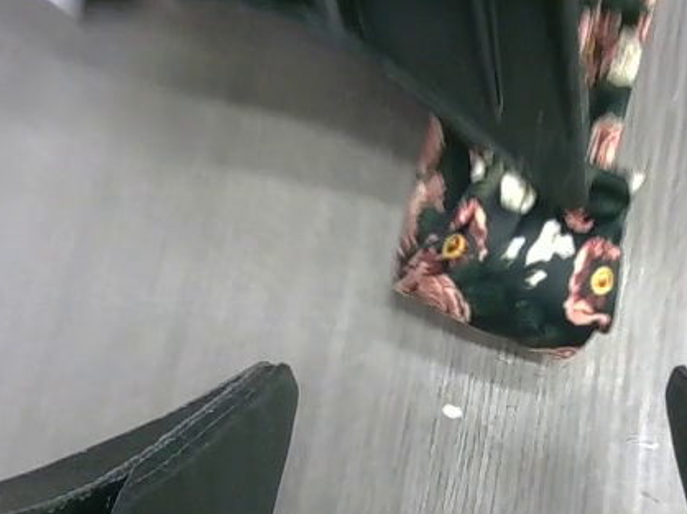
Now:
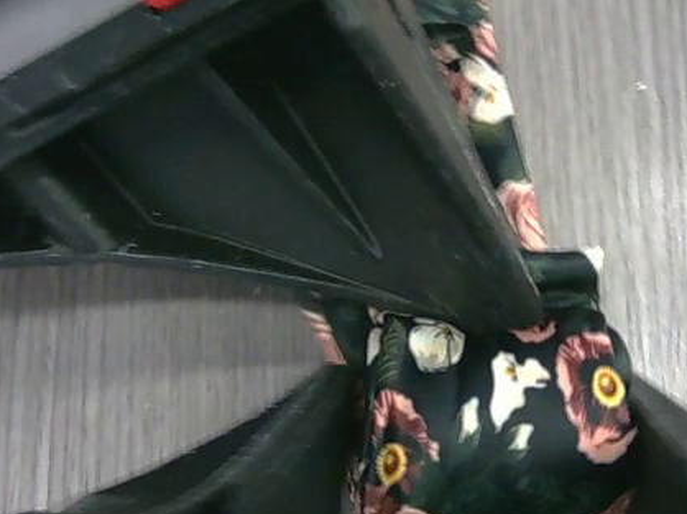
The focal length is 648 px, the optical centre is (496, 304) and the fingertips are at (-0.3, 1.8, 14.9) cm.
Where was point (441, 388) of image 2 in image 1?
[507, 219]
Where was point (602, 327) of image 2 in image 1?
[618, 243]
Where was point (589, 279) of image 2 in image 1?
[624, 195]
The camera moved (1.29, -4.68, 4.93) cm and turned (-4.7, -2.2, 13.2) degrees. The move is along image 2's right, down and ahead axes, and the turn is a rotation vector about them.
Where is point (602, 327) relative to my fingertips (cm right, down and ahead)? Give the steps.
In image 1: (618, 243)
Lens distortion: small
Corrected for the turn = (618, 243) rotated by (4.7, 2.2, -13.2) degrees = (622, 159)
Disparity in y = 159 - 327 = -168 px
Pixels from centre = 159 - 304 = -145 px
Depth = (focal length * move down - pixels from centre * move ahead) / disparity = (648 * (-4.68) - (-145) * 4.93) / (-168) = (-3032.64 - (-714.85)) / (-168) = -2317.79 / (-168) = 13.8 cm
Right of the camera = (x - centre x) * depth / focal length = (602 - 496) * 13.8 / 648 = 2.3 cm
Down from the camera = (y - centre y) * depth / focal length = (327 - 304) * 13.8 / 648 = 0.5 cm
From the fingertips = (right, down, depth) - fingertips = (2.3, 0.5, 13.8) - (-0.3, 1.8, 14.9) = (2.6, -1.3, -1.1) cm
Between the fingers? maybe
